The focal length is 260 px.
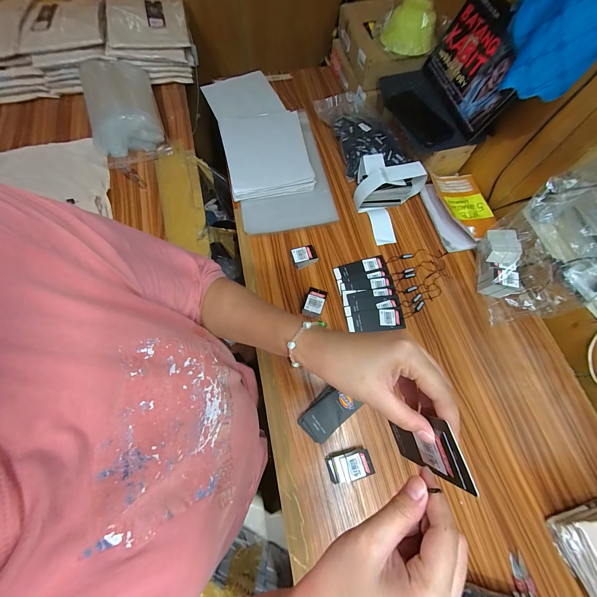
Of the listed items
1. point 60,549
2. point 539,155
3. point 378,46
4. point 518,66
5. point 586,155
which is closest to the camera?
point 60,549

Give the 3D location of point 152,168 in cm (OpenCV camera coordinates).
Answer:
(-38.8, -34.8, 70.4)

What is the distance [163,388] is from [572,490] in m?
0.68

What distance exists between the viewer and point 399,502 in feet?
0.60

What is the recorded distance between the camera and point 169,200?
65.4cm

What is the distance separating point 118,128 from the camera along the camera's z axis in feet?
2.20

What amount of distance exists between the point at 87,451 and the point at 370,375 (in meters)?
0.20

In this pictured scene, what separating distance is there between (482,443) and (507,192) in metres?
0.55

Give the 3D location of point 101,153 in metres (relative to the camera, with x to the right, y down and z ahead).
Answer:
(-0.537, -0.395, 0.720)

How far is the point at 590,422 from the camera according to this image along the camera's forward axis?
20.04 inches

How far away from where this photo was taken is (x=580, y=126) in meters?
0.46

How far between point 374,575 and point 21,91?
1304 millimetres

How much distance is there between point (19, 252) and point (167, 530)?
0.710 feet

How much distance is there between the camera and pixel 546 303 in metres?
0.49

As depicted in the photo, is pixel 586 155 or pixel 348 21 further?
pixel 348 21

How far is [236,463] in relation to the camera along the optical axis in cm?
31.3

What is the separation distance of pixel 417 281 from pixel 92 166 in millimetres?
883

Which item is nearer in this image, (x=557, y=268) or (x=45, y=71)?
(x=557, y=268)

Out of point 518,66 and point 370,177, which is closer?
point 518,66

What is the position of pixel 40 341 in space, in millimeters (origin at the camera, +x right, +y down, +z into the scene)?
(-154, 26, 157)

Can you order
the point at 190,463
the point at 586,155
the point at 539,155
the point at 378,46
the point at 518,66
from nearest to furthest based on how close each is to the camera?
the point at 190,463
the point at 518,66
the point at 586,155
the point at 539,155
the point at 378,46

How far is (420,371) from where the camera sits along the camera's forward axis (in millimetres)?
191

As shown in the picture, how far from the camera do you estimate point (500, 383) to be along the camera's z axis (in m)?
0.53
